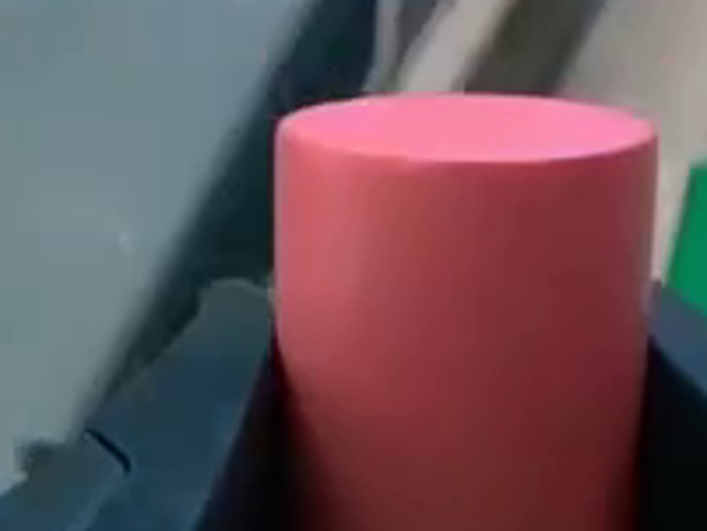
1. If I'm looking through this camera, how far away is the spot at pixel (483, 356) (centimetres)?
7.9 cm
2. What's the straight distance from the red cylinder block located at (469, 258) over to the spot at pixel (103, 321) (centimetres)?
132.5 cm
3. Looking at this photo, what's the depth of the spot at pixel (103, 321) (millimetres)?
1365 mm
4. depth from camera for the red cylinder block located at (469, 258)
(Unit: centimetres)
7.7 cm
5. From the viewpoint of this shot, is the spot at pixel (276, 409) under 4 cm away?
no
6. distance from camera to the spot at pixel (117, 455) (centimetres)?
7.1 cm
